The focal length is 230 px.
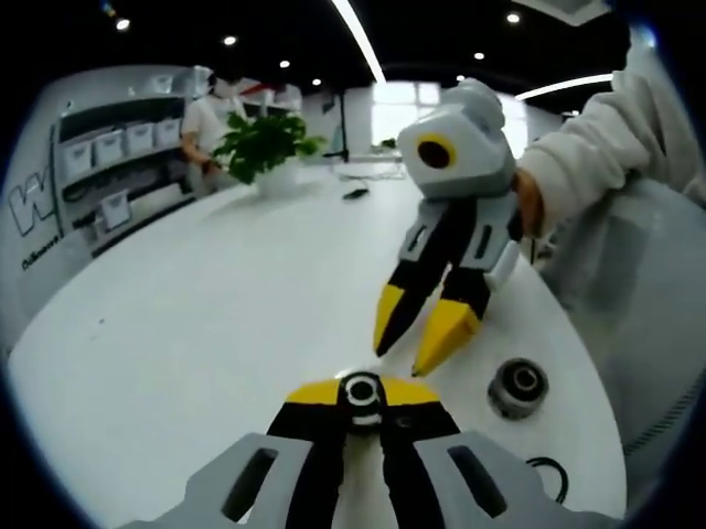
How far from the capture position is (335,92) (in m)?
1.690

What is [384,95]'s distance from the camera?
4060 millimetres

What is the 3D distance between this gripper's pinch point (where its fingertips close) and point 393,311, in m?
0.052

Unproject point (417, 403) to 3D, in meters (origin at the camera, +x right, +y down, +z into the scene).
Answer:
(0.023, 0.053, 0.079)

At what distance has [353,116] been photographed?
14.402 feet

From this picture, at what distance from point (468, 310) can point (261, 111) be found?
148.41 inches

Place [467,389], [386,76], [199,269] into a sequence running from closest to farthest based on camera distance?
[467,389] → [199,269] → [386,76]

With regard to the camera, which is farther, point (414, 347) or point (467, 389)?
point (414, 347)

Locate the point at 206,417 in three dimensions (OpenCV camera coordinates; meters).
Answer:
(-0.103, 0.100, 0.111)

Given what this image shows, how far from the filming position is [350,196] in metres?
0.593

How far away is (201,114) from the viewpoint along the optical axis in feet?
3.282

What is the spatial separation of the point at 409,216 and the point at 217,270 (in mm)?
357

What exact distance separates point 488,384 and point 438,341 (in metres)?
0.063

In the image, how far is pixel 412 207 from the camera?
0.508m

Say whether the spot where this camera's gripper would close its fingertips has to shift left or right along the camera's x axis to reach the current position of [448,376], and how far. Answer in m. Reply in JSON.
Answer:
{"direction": "right", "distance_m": 0.060}

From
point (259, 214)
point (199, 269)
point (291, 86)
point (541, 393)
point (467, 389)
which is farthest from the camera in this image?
point (291, 86)

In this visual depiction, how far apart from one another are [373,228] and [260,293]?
0.745ft

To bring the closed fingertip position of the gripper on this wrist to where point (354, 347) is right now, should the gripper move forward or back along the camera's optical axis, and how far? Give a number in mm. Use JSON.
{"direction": "forward", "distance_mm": 58}

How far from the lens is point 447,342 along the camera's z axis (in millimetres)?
119

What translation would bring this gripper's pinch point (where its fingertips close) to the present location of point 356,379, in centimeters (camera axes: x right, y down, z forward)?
(-0.4, 0.5, 1.0)

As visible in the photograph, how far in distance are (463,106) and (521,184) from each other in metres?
0.091

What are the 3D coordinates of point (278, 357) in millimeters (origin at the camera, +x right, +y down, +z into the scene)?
(-61, 68, 165)

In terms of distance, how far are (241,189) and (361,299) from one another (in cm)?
108.6

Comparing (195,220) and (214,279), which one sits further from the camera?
(195,220)

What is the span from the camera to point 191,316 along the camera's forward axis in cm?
20.3

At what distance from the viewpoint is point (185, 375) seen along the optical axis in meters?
0.139

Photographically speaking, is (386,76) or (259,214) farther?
(386,76)
